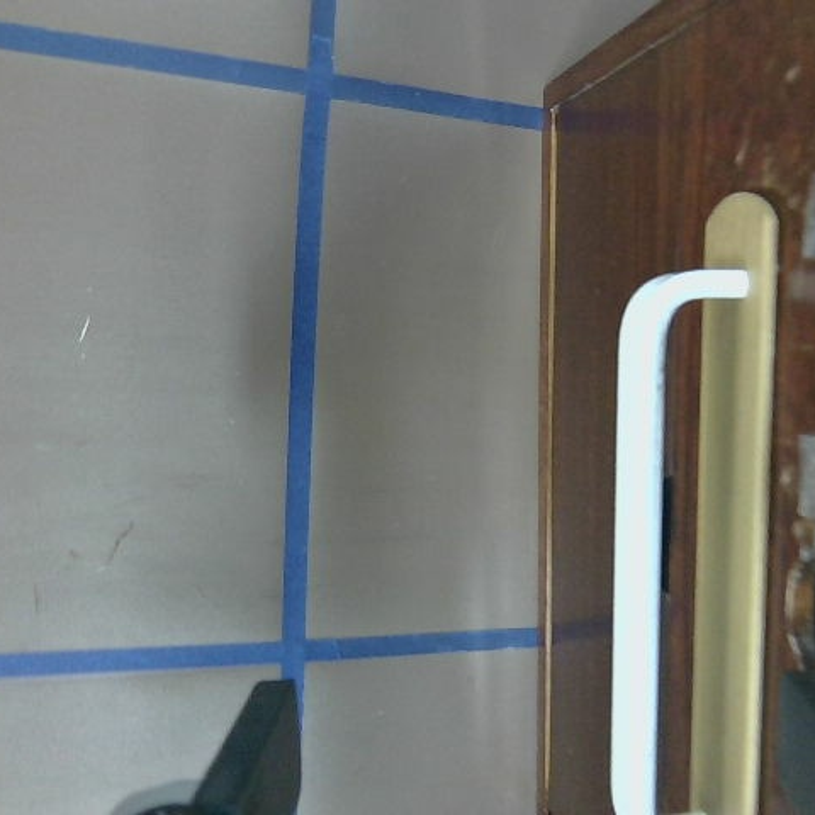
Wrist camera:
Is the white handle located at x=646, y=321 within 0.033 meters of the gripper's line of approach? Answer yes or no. No
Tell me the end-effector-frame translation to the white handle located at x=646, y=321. 0.032 meters right; 0.075 meters up; 0.050 meters forward
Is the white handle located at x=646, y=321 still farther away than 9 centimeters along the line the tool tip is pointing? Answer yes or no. No
